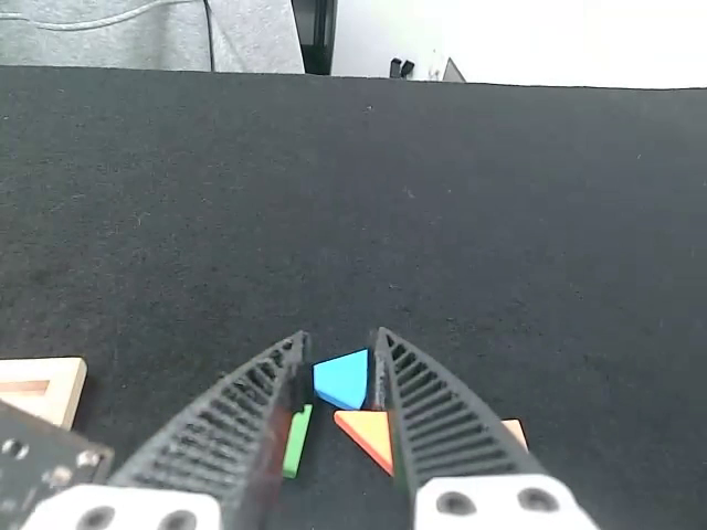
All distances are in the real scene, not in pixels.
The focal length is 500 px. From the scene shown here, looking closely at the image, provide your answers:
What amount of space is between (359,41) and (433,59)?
0.179m

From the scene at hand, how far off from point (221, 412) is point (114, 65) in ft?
1.906

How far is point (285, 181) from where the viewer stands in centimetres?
32.1

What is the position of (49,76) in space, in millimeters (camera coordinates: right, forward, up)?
(-234, 394, 143)

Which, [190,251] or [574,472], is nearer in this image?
[574,472]

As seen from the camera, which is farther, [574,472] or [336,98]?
[336,98]

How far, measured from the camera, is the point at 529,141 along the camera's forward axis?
1.207 feet

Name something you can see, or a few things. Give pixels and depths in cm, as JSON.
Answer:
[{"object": "blue triangle", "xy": [339, 381], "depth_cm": 21.1}]

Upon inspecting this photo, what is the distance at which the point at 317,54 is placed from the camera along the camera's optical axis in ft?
3.438

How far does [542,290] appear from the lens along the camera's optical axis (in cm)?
27.0

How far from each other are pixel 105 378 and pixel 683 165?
0.385m

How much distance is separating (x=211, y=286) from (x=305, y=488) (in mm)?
113

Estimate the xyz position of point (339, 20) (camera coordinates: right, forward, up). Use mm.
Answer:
(-15, 1011, 481)

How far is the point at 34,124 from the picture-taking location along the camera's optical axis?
0.348 meters

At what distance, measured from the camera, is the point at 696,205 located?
0.320m

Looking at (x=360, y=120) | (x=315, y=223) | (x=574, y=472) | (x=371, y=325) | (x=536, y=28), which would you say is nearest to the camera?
(x=574, y=472)

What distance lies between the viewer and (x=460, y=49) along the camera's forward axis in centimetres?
87.3

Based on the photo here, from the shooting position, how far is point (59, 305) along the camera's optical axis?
0.797 feet
